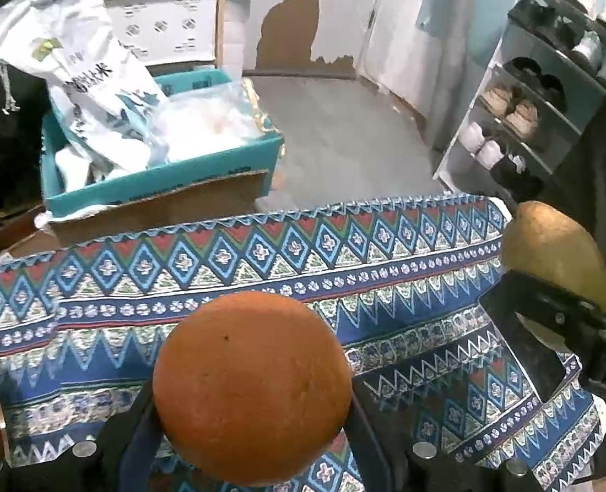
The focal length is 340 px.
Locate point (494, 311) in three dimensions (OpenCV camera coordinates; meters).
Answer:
(0.233, 0.069, 0.355)

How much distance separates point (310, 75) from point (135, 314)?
1.69 m

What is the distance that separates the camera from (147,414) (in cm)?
7.5

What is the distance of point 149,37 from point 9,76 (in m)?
0.29

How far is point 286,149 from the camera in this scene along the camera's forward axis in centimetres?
111.6

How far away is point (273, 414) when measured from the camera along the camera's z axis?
0.07 meters

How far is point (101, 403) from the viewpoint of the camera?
190mm

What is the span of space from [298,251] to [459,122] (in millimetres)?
1254

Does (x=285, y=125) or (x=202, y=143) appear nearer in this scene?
(x=202, y=143)

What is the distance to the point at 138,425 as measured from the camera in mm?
69

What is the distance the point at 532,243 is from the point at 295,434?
0.437ft

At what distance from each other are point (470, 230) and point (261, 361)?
17.11 inches

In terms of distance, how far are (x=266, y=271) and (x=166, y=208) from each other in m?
0.23

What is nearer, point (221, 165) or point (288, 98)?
point (221, 165)

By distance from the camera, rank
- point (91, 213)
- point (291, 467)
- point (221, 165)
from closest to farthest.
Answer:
point (291, 467)
point (91, 213)
point (221, 165)

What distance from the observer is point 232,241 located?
0.32m

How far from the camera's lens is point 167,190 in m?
0.44

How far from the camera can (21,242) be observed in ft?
1.59

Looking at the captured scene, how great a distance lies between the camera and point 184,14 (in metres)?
0.51

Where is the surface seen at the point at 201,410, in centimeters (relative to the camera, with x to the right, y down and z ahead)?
(-2.4, 3.9, 7.2)

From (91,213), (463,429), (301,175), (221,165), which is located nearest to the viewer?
(463,429)

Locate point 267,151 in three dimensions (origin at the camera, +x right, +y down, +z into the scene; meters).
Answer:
(-0.050, -0.144, 0.493)

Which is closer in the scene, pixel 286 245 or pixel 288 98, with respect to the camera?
pixel 286 245
